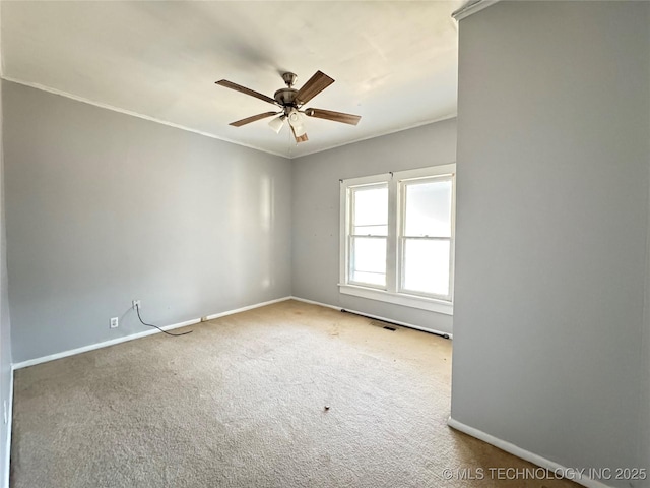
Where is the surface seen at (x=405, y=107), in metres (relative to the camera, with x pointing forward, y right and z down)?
(3.11, 0.92, -1.55)

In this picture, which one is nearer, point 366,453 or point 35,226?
point 366,453

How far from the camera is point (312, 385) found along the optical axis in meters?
2.37

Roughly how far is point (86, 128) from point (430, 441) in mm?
4229

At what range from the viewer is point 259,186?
467 centimetres

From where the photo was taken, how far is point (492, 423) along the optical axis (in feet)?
5.61

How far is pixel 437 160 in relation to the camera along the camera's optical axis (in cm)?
347

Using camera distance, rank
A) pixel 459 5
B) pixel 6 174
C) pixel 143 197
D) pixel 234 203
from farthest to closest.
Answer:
pixel 234 203 > pixel 143 197 > pixel 6 174 > pixel 459 5

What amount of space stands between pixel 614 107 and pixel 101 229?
428 centimetres

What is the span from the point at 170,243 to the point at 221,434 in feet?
8.59

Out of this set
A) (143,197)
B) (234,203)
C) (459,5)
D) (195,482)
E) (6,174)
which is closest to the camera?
(195,482)

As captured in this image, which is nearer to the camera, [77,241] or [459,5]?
[459,5]

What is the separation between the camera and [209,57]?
2193 millimetres

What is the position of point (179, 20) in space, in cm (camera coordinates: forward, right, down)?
(182, -97, -148)

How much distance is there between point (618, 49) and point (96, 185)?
4.26m

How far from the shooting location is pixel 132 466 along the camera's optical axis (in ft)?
5.06

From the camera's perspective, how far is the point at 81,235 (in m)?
2.91

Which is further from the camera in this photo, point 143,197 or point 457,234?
point 143,197

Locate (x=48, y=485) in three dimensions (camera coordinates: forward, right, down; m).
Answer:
(1.43, -1.44, 1.25)

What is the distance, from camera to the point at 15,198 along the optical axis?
8.29ft

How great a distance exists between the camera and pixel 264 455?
1.62m

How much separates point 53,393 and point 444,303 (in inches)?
154

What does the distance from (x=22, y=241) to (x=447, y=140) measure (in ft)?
15.0
